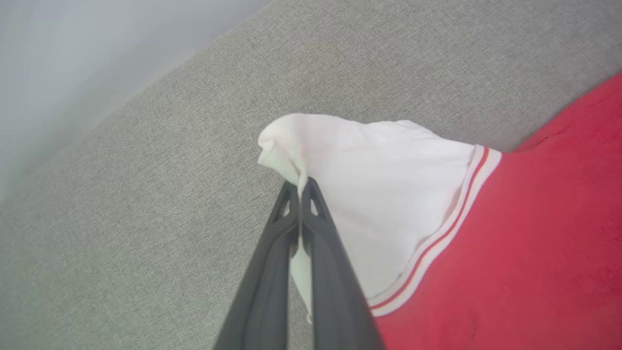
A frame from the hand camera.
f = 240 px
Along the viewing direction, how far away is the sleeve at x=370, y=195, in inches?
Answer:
Roughly 6.6 inches.
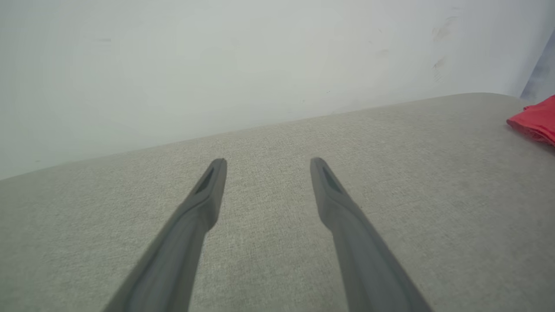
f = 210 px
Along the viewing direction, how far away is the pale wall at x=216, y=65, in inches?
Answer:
Roughly 18.9 inches.
